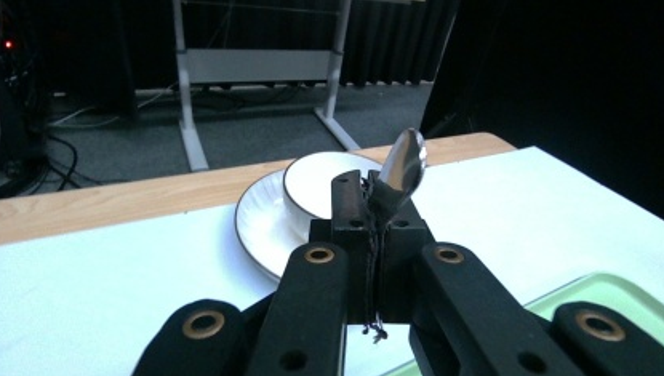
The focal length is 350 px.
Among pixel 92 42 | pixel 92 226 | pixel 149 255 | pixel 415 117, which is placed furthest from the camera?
pixel 415 117

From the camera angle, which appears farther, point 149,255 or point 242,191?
point 242,191

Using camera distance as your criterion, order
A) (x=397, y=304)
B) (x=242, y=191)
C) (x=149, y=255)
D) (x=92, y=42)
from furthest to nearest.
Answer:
(x=92, y=42) > (x=242, y=191) > (x=149, y=255) > (x=397, y=304)

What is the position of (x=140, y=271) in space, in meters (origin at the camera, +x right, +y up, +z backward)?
(-0.166, -0.072, -0.298)

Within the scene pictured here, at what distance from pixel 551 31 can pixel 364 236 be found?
1.375 metres

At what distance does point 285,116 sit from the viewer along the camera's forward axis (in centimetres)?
196.0

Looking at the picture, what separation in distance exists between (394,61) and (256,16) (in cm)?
115.5

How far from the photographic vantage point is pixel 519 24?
1.264 m

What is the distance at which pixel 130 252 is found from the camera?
0.312 m

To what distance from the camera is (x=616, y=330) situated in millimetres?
56

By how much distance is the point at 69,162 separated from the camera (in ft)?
4.516

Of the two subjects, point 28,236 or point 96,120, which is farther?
point 96,120

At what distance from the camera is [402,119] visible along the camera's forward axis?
217.2 centimetres

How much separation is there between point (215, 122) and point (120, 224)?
155.0 cm

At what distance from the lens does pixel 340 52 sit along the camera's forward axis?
67.42 inches

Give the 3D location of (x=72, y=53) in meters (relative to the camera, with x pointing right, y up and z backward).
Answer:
(-1.095, 0.568, -1.456)

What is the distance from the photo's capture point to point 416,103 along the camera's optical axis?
2.420 meters

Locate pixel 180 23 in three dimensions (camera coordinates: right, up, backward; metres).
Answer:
(-0.603, 0.654, -1.371)

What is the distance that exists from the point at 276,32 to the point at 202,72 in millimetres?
440

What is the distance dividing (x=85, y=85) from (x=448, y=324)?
6.211 ft

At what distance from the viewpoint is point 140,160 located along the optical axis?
145.2 cm

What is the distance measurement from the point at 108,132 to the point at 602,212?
181.6 cm

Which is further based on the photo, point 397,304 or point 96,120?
point 96,120
